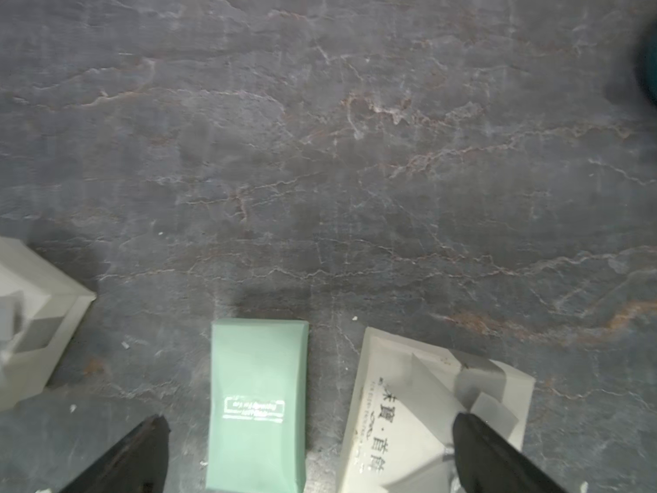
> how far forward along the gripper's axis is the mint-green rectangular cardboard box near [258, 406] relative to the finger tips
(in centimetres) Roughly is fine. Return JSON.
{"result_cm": 4}
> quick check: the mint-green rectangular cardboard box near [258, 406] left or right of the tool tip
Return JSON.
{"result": "left"}
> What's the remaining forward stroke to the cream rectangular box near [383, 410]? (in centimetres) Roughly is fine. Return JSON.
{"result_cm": 3}
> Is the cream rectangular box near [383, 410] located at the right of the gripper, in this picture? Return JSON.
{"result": true}
